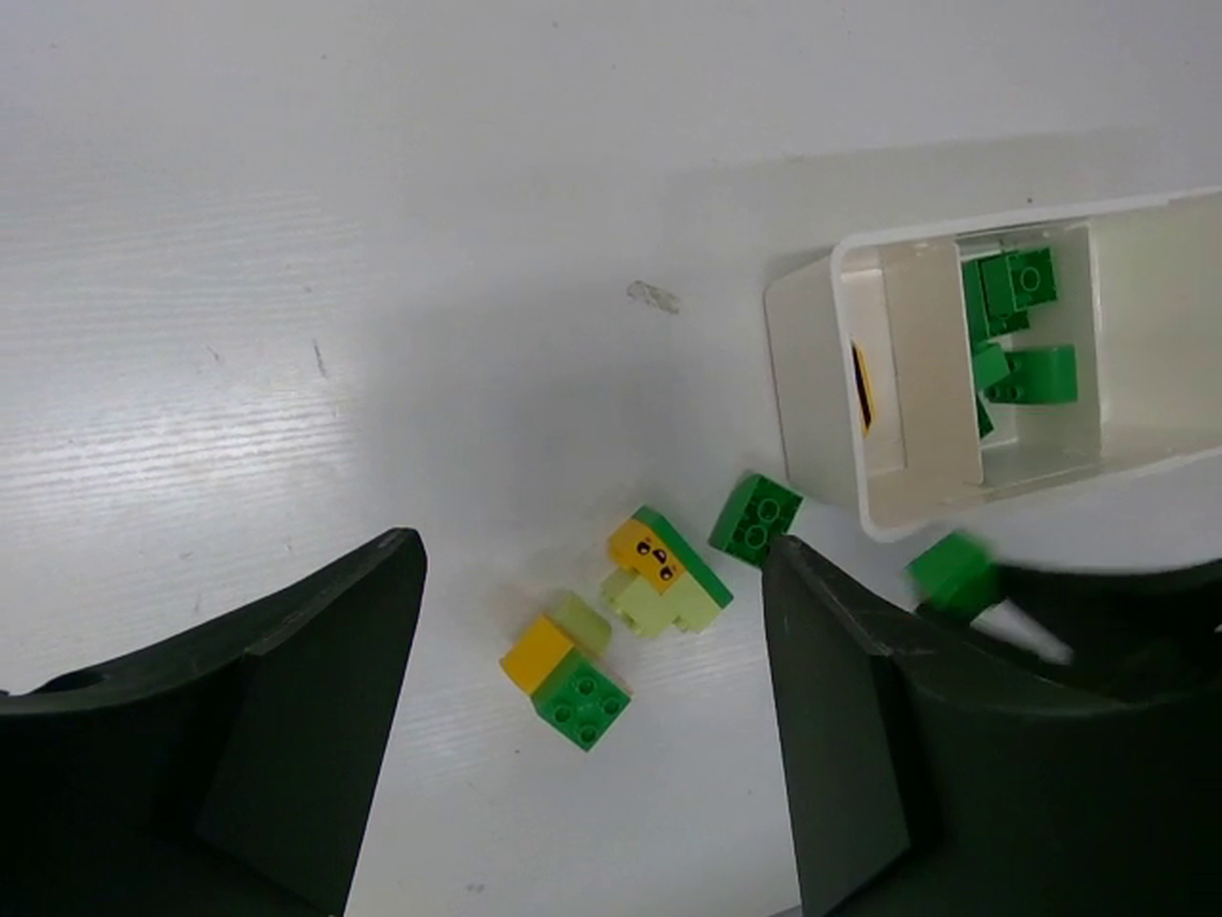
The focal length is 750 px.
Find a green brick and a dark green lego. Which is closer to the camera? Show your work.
Green brick: at (957, 577), depth ~ 32.1 cm
Dark green lego: at (760, 507), depth ~ 41.5 cm
Comparison: 32.1 < 41.5
Closer: green brick
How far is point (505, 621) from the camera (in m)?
0.402
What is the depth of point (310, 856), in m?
0.094
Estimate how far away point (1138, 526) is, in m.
0.518
